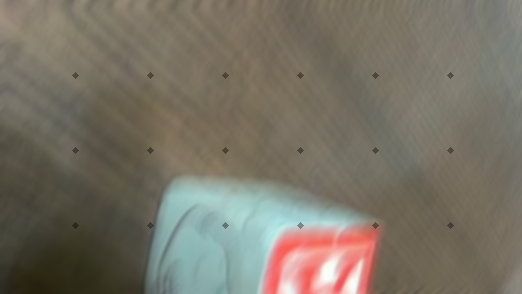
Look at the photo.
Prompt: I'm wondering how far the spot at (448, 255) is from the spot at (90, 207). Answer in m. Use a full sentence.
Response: The real-world distance between the spot at (90, 207) and the spot at (448, 255) is approximately 0.136m.

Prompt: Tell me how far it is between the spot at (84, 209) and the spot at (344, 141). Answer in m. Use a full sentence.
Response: The spot at (84, 209) and the spot at (344, 141) are 0.071m apart.

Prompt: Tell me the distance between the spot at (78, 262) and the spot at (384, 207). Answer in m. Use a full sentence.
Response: The distance of the spot at (78, 262) from the spot at (384, 207) is about 0.092m.

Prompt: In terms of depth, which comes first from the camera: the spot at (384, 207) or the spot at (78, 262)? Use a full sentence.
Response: Weighing the spot at (384, 207) against the spot at (78, 262) for camera distance, the nearer is the spot at (78, 262).

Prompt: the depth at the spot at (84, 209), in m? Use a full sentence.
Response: The spot at (84, 209) has a depth from the camera of 0.107m.

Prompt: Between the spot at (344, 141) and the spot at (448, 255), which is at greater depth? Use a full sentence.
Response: Checking the spot at (344, 141) against the spot at (448, 255), the farther from the camera turns out to be the spot at (448, 255).

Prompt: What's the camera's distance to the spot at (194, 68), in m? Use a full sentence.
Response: The spot at (194, 68) lies at roughly 0.117m from the camera.

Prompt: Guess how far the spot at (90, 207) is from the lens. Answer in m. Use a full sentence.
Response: The camera depth at the spot at (90, 207) is 0.107m.

